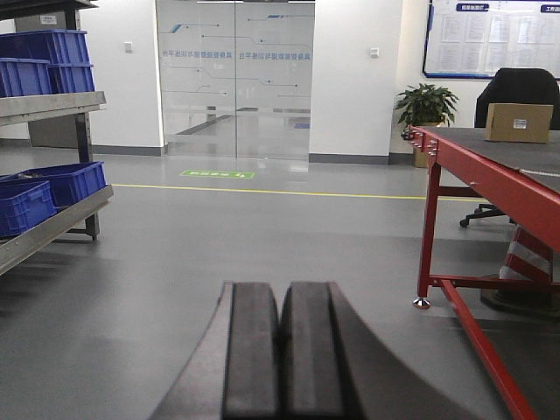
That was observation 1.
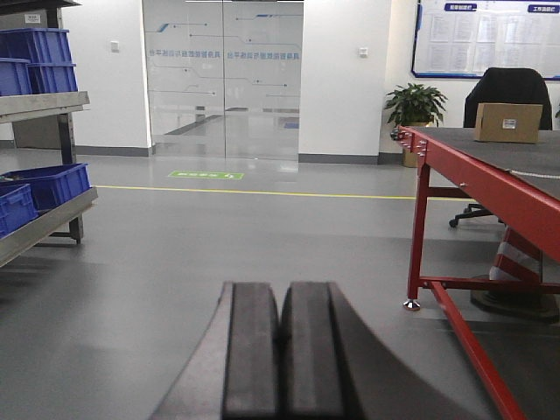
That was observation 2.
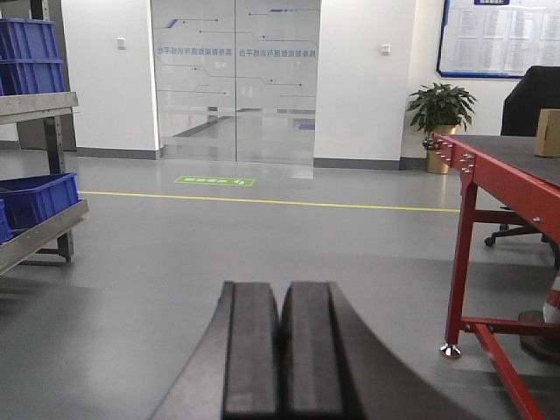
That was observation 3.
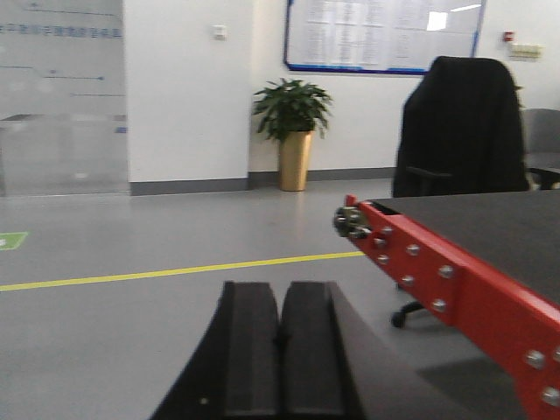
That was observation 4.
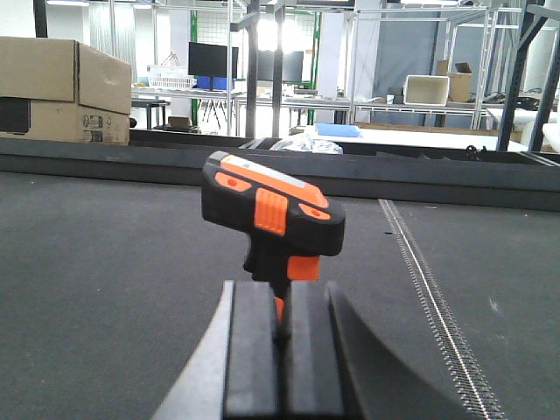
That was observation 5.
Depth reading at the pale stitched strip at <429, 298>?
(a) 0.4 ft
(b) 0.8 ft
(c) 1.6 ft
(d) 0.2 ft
c
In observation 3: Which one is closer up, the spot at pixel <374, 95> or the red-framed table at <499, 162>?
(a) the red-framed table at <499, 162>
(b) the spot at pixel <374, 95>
a
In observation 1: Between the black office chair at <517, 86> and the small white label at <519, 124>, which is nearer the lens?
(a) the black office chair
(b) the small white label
b
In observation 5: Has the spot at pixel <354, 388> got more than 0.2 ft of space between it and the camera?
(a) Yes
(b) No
a
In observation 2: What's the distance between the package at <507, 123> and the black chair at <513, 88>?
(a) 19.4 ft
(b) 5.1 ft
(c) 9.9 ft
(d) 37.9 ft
b
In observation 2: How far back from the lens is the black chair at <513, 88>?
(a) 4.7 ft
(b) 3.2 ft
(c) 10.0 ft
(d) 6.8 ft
c
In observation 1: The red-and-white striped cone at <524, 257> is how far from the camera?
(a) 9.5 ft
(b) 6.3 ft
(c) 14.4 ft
b
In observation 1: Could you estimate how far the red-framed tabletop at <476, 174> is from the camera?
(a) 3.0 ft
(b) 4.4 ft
b
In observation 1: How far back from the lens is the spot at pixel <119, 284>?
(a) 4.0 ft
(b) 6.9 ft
b
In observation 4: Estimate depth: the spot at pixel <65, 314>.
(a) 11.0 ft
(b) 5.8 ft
b
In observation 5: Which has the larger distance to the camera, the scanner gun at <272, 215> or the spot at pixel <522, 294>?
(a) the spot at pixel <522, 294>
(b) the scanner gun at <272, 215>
a
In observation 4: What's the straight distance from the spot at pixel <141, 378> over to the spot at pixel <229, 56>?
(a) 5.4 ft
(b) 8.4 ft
b
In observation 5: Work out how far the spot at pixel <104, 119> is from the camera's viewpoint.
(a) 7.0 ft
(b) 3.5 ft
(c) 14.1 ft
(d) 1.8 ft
b
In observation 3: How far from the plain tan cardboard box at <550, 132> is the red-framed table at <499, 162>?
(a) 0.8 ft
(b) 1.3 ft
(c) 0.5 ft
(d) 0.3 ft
a
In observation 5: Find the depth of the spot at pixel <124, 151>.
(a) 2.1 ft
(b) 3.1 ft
b
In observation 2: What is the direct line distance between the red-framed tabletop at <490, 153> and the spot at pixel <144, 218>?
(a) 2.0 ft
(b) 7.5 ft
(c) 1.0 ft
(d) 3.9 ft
b
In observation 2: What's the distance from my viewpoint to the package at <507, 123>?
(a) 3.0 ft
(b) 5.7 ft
b
